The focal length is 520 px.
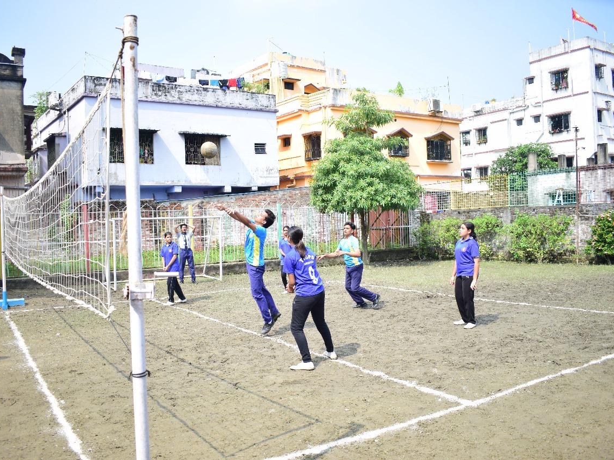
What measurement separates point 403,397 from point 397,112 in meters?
26.7

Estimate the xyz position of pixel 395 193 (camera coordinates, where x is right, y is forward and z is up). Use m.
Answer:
(3.04, 17.95, 1.26)

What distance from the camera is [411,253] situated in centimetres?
2197

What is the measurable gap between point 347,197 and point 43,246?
10105mm

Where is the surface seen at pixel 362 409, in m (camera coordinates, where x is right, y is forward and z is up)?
(0.53, 4.98, -1.72)

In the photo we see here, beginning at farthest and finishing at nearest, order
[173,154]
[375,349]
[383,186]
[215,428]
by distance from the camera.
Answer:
[173,154], [383,186], [375,349], [215,428]

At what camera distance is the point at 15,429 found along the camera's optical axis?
473 centimetres

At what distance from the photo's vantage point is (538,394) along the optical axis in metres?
5.21

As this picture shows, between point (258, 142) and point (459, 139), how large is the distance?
1384 cm

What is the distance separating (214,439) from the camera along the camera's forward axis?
14.5 ft

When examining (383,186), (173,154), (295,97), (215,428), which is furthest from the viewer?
(295,97)

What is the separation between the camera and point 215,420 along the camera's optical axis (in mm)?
4847

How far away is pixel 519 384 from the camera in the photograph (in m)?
5.52

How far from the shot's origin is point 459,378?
5.82m

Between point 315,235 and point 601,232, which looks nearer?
point 601,232

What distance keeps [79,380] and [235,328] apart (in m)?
3.07

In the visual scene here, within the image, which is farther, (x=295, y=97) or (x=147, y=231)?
(x=295, y=97)

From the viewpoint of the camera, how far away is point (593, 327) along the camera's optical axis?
26.2 ft

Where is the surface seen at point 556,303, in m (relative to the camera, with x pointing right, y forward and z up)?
(4.90, 10.22, -1.44)

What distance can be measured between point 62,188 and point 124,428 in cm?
531

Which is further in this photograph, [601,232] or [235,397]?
[601,232]

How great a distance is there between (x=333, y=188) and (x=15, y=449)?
1507 centimetres

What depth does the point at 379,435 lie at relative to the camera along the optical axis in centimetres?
437
